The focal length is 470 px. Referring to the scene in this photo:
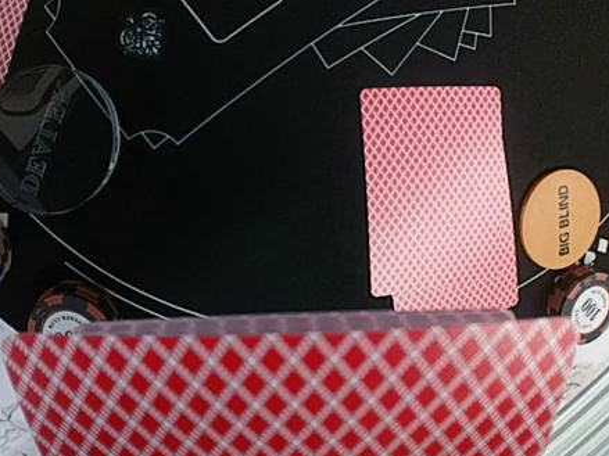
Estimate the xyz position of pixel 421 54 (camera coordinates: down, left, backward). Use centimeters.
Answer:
(-7.1, -4.7, -17.9)

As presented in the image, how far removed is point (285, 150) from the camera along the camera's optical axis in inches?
7.17

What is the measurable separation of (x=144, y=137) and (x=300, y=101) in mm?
62

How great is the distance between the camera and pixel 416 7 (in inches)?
6.83

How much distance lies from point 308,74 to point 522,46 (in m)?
0.097

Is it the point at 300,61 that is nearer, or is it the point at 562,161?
the point at 300,61

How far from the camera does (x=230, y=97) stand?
0.175 m

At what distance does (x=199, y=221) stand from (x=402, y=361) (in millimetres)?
147

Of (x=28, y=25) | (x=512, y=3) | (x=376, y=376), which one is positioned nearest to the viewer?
(x=376, y=376)

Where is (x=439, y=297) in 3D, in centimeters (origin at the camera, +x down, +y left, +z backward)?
(3.1, -6.1, -20.5)

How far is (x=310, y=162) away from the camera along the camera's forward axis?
0.606 feet

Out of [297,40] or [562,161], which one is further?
[562,161]

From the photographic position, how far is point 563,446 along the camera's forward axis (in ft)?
0.821

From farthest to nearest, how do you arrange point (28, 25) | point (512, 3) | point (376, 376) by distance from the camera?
point (512, 3), point (28, 25), point (376, 376)

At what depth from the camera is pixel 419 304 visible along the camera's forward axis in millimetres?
205

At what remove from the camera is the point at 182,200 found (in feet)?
0.597

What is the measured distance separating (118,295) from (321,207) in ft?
0.308

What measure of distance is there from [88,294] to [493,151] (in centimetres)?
18.1

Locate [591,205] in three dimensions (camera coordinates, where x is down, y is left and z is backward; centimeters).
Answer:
(-1.2, -14.1, -20.0)

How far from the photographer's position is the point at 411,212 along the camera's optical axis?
0.636ft

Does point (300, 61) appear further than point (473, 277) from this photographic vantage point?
No

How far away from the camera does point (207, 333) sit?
0.048 metres

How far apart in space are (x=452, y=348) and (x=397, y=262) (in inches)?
5.96
